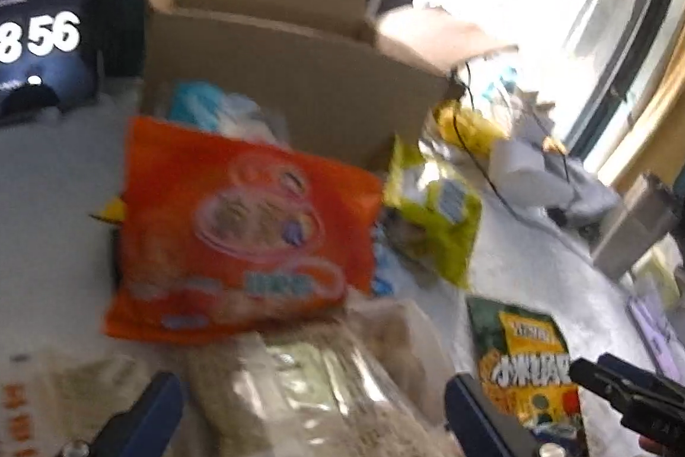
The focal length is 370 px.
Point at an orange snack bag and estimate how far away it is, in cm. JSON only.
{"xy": [239, 236], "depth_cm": 18.0}
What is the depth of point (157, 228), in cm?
15.8
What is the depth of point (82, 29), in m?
0.263
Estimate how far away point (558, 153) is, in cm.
50.7
